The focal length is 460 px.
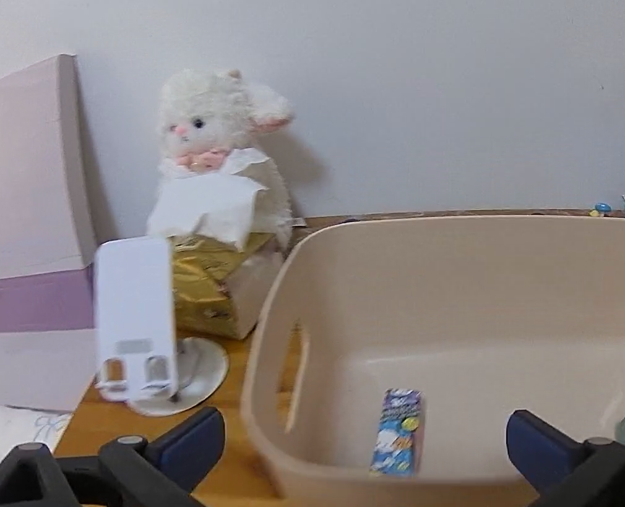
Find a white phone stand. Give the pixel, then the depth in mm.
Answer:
(138,321), 320 mm

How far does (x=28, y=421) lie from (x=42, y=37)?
2.073 ft

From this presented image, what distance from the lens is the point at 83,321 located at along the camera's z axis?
613mm

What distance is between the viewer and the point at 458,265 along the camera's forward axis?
315 millimetres

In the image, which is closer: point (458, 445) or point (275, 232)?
point (458, 445)

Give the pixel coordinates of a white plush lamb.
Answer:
(218, 166)

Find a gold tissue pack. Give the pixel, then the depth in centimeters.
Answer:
[209, 284], 39.5 centimeters

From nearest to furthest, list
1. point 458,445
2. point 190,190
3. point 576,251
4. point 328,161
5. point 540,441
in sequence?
point 540,441 < point 458,445 < point 576,251 < point 190,190 < point 328,161

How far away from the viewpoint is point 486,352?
341 millimetres

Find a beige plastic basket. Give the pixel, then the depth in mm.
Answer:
(521, 247), 302 mm

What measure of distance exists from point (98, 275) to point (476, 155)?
46.2 cm

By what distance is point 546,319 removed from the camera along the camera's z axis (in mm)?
324

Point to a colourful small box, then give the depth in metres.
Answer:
[399, 438], 0.259 metres

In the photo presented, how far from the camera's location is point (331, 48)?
52.2 centimetres

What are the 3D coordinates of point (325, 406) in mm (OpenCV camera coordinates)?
(8, 105, 305)

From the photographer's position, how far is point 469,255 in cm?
31.1

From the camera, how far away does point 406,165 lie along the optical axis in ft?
1.908

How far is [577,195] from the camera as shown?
1.855 feet

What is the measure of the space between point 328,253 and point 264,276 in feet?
0.444

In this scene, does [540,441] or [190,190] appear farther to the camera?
[190,190]

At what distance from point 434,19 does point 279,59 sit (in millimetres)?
192

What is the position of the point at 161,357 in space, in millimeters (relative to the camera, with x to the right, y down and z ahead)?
(-110, 72, 313)
